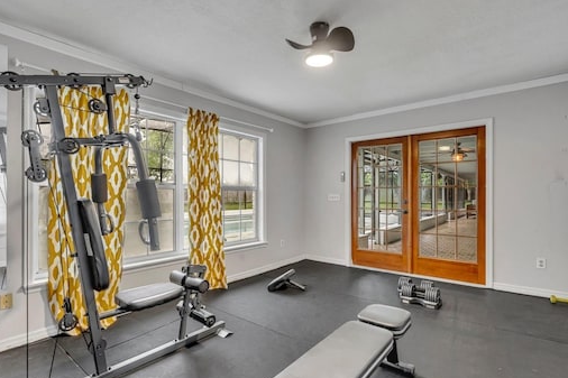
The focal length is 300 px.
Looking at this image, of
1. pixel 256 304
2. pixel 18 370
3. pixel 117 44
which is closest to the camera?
pixel 18 370

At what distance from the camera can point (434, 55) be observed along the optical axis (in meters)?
2.95

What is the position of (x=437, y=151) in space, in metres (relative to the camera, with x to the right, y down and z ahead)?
(2.18, -0.52, 4.32)

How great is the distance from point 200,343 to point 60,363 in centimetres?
98

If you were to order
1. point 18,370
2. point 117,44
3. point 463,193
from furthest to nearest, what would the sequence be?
point 463,193 > point 117,44 > point 18,370

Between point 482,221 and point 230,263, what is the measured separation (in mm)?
3383

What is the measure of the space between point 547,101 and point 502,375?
317 cm

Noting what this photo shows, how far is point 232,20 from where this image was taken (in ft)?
7.67

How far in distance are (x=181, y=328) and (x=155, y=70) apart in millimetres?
2581

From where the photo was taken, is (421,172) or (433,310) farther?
(421,172)

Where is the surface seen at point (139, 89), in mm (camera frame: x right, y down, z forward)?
(-1553, -1066, 3251)

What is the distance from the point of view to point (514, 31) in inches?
100

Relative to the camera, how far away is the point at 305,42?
2.67 metres

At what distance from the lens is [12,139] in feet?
7.85

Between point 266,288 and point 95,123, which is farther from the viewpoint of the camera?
point 266,288

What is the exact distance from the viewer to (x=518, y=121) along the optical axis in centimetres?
371

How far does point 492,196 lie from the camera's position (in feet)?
12.6

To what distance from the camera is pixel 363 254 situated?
4.95 m

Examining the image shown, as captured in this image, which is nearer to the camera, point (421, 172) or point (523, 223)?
point (523, 223)

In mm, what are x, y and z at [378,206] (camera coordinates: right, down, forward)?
(1524, 298, 4847)

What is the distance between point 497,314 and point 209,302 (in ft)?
9.81

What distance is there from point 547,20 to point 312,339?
3107 mm

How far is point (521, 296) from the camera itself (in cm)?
349
